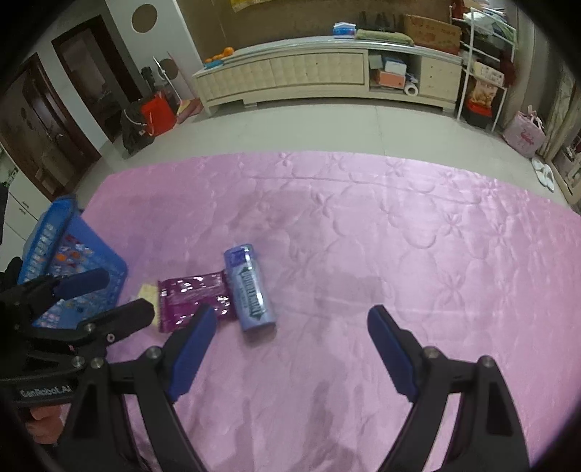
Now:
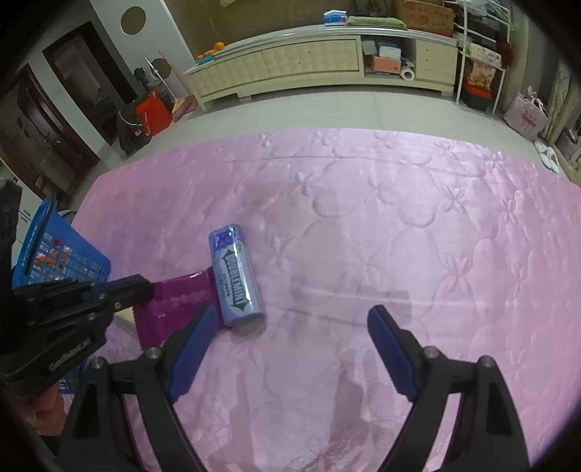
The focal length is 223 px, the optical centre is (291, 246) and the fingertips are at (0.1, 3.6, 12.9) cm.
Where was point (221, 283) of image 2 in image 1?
[239, 296]
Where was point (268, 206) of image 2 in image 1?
[292, 223]
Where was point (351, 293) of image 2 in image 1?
[363, 304]
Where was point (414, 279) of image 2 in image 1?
[417, 291]
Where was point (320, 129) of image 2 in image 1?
[336, 152]
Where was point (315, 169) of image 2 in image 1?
[334, 191]
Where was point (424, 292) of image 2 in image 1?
[425, 302]
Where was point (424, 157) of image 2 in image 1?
[428, 185]
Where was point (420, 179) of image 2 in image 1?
[424, 206]
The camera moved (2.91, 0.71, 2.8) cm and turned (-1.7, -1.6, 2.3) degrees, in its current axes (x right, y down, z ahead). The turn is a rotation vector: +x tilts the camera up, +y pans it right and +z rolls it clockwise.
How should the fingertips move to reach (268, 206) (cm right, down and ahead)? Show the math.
In image 1: (292, 223)
Lens distortion: small
Corrected for the turn = (292, 223) rotated by (1.7, 1.6, -2.3) degrees = (297, 216)
Shift in x = 297 - 268 = 29 px
Pixels from centre = 297 - 291 = 6 px
Depth = (focal length * move right - pixels from centre * move ahead) / shift = (223 * 2.91 - 6 * 2.8) / 29 = (648.93 - 16.8) / 29 = 632.13 / 29 = 21.8 cm
Right of the camera ~ -2.3 cm
Down from the camera ~ -4.1 cm
Offset = (right, down, depth) - fingertips = (-2.3, -4.1, 21.8) - (0.1, 3.6, 12.9) = (-2.4, -7.7, 8.9) cm
Is that point where the fingertips would close? no
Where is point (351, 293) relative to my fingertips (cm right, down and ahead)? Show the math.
In image 1: (363, 304)
Lens distortion: too large to triangulate
Depth ~ 16.0 cm
Right of the camera ~ 4.5 cm
Down from the camera ~ 3.5 cm
Offset = (right, down, depth) - fingertips = (4.5, 3.5, 16.0) - (0.1, 3.6, 12.9) = (4.4, -0.1, 3.1) cm
Is that point where the fingertips would close? no
